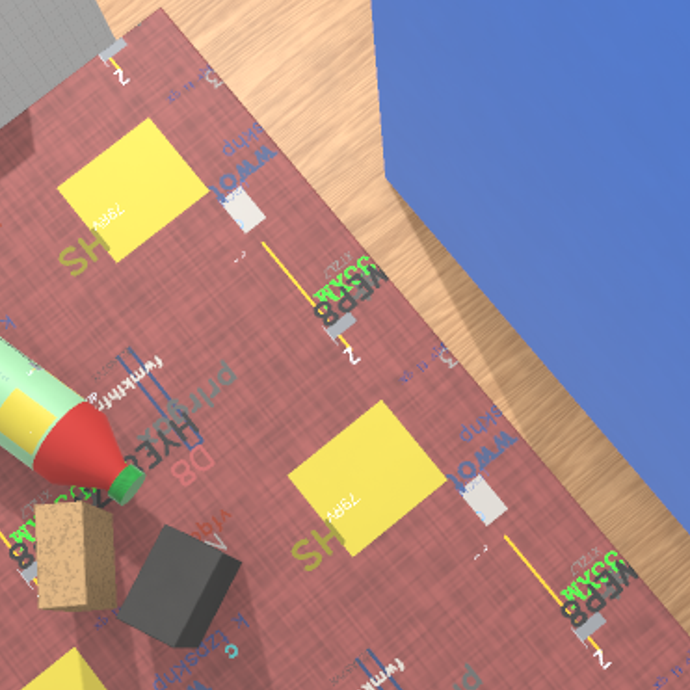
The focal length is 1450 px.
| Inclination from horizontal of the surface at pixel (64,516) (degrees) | 0 deg |
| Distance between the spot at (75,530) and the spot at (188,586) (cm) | 9.4 centimeters |
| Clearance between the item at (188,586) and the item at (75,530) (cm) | 2.4 centimeters |
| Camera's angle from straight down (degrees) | 12 deg |
